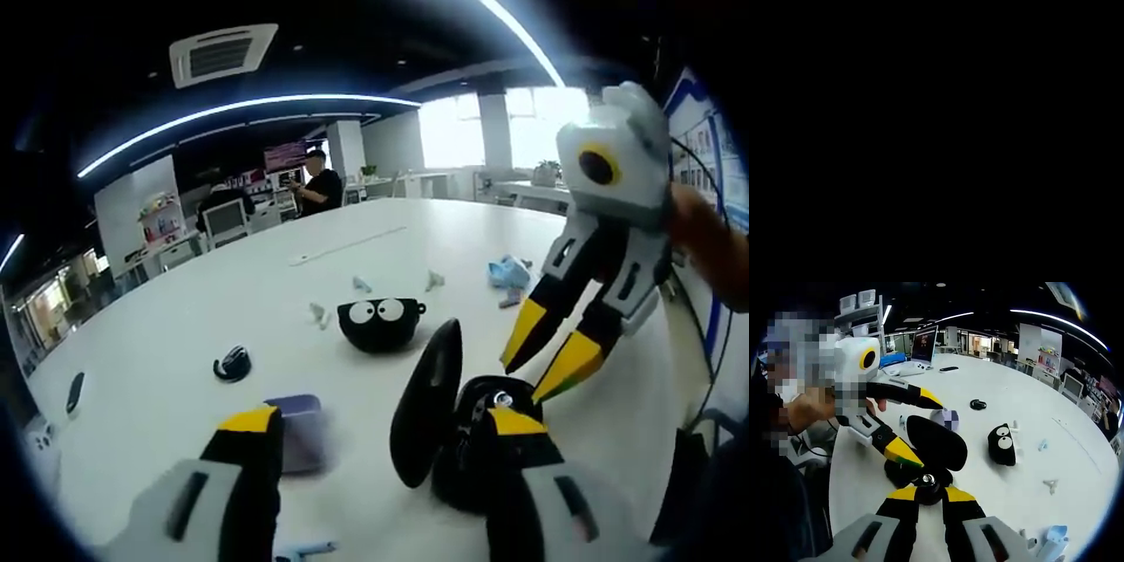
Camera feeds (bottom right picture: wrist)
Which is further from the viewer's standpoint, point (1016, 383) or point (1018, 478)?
point (1016, 383)

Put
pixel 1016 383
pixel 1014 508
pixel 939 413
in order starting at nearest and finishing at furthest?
1. pixel 1014 508
2. pixel 939 413
3. pixel 1016 383

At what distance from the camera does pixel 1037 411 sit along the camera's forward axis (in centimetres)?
27.4

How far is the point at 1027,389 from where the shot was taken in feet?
1.367

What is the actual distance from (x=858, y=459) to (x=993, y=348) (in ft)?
22.027

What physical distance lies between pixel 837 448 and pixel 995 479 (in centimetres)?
29.4

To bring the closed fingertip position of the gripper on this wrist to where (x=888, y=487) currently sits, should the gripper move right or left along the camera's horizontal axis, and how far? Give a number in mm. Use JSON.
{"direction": "left", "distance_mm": 71}

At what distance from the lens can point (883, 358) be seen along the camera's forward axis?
911 millimetres

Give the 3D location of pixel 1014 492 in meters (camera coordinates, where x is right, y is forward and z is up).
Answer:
(0.111, 0.124, -0.084)

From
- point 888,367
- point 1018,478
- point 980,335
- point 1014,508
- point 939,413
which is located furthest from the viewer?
point 980,335

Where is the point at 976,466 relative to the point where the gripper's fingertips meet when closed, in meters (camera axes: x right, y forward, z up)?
(0.051, 0.035, 0.002)

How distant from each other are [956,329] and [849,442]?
6.629m

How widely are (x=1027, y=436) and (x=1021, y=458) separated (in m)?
0.078

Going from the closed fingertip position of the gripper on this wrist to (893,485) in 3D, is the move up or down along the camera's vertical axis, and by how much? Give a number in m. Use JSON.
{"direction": "down", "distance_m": 0.019}

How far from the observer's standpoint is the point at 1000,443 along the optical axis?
0.154 metres

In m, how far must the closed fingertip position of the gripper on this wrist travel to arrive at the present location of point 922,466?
0.028

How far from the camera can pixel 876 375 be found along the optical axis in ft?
0.540

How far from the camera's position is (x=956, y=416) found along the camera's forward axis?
0.749ft

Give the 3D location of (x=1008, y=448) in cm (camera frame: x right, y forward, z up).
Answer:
(10.1, 14.0, -2.4)

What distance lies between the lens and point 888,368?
0.690 metres

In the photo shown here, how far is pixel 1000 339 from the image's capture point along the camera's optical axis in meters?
4.114

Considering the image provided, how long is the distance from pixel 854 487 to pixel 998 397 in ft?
1.364

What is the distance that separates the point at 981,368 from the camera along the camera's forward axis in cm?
67.6

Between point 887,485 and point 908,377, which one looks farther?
point 908,377

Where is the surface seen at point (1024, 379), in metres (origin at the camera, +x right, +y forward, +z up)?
(0.575, 0.564, 0.318)

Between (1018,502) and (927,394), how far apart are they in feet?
0.698
